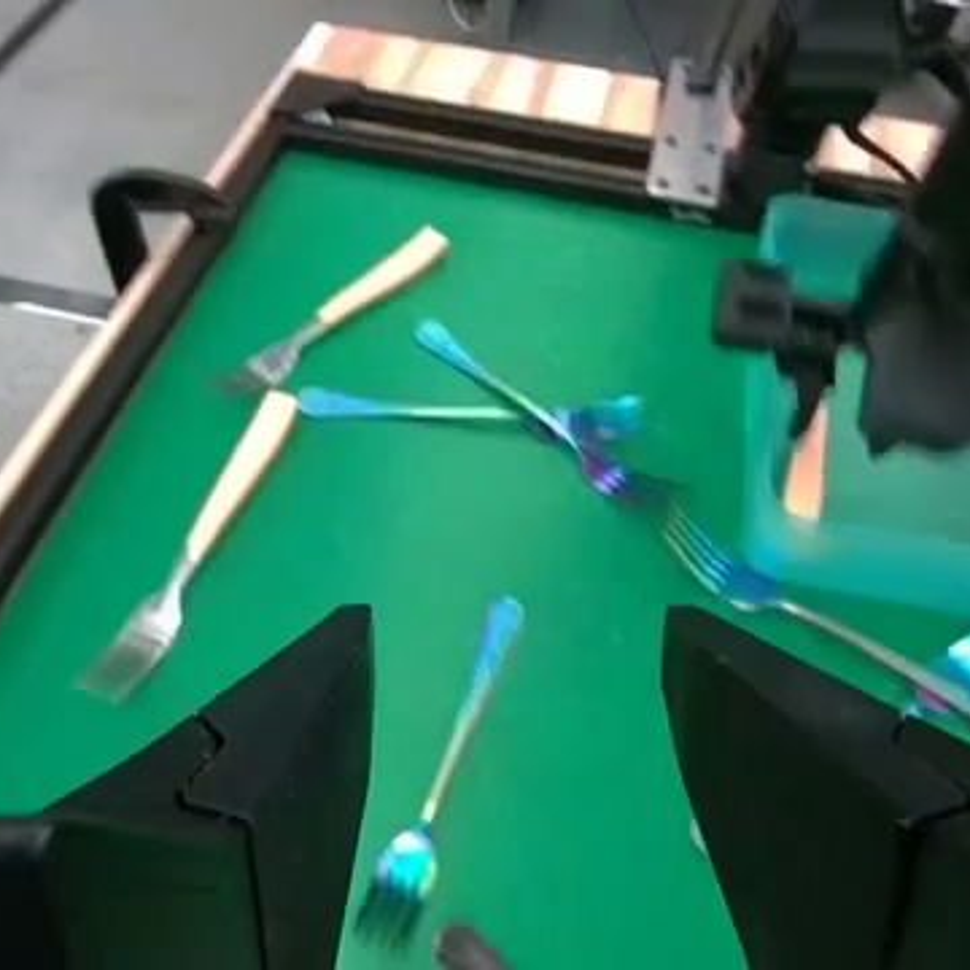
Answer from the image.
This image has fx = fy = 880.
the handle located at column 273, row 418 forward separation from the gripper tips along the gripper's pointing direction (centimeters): 39.7
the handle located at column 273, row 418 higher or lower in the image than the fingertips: higher
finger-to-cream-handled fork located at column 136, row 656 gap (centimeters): 36.4
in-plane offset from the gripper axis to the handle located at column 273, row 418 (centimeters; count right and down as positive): -10.9, 7.8
